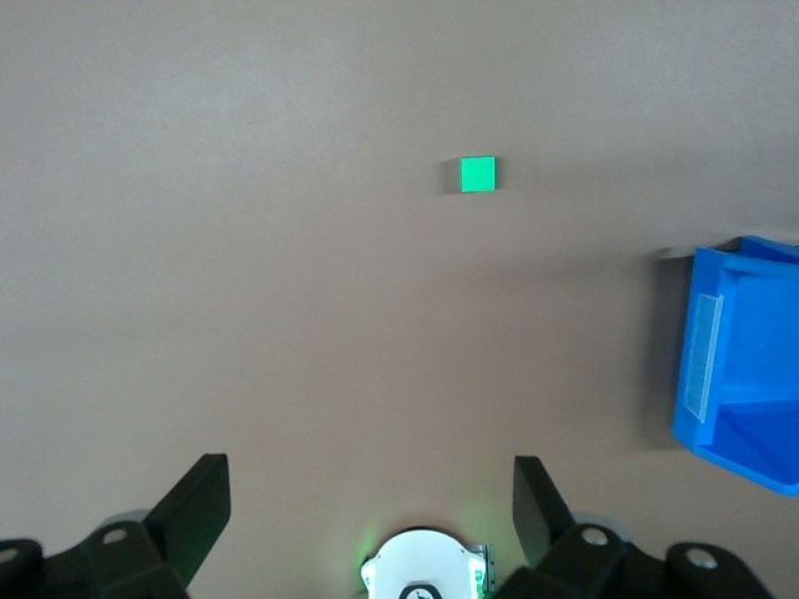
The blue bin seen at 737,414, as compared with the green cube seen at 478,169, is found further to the right in the image.
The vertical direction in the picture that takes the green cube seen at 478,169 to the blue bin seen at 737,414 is down.
